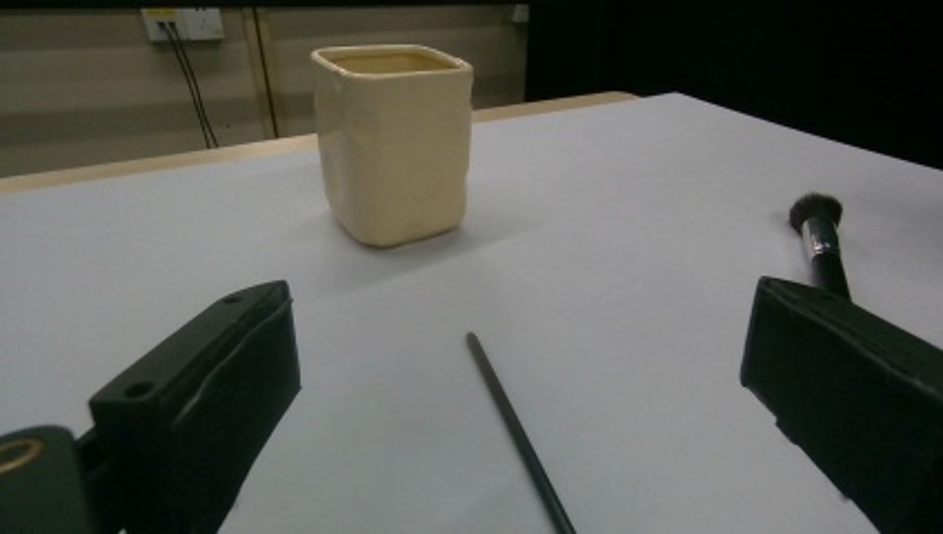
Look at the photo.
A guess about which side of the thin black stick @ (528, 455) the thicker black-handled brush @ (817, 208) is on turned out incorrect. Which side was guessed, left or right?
left
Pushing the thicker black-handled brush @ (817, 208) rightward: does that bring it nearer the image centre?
no
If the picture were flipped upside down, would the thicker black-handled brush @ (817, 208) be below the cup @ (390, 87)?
no
